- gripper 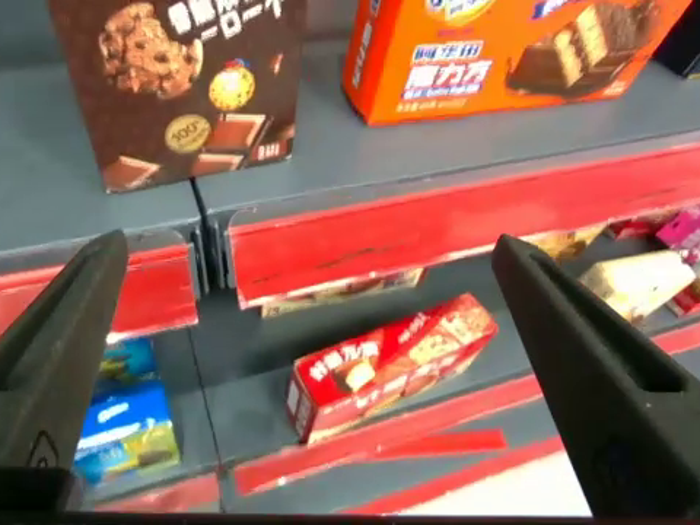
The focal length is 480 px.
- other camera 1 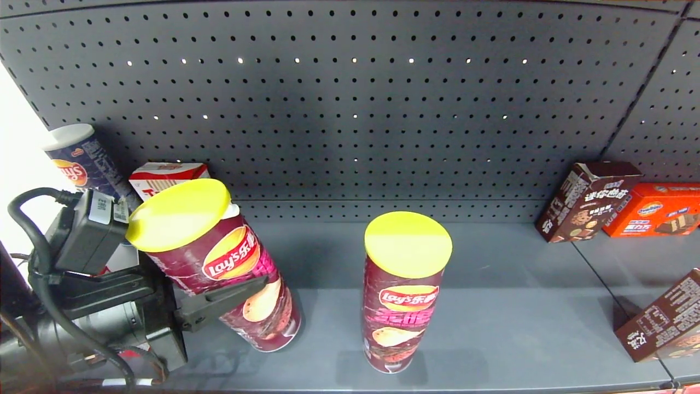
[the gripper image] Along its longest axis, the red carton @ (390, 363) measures 0.200 metres.
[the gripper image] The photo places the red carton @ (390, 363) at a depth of 0.394 metres.
